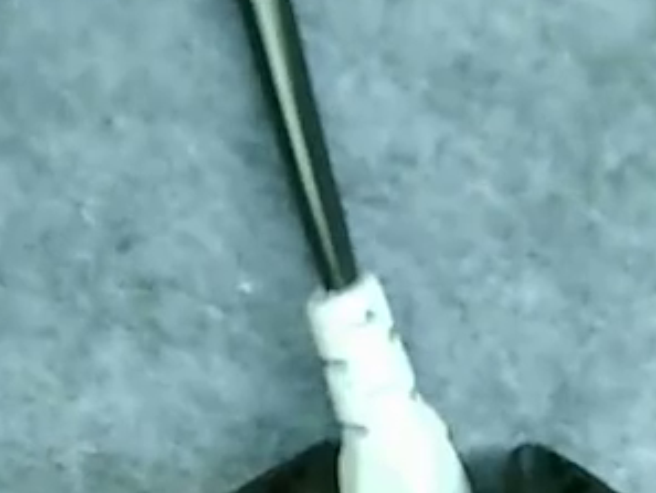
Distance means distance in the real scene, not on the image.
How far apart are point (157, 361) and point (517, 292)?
0.142 ft

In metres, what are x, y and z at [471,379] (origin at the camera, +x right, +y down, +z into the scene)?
(0.017, 0.016, 0.116)

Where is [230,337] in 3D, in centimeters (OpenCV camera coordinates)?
(-1.1, 1.1, 11.8)

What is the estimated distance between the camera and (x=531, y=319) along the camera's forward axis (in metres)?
0.112

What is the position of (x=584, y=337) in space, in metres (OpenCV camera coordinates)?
(0.029, 0.010, 0.112)

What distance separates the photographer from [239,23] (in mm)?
103

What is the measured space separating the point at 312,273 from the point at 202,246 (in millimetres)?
13

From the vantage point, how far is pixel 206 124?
0.353ft

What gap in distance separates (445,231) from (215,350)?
0.031 meters

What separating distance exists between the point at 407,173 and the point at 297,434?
0.118 ft

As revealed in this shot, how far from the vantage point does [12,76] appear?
0.108 m

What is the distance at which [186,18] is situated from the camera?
0.103 m

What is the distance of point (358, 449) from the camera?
107 millimetres

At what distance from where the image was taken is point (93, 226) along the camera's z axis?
11.4cm

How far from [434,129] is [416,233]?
0.039ft

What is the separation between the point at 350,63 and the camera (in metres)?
0.104

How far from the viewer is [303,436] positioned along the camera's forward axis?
12.1 cm

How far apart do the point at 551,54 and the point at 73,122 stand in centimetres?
5.0
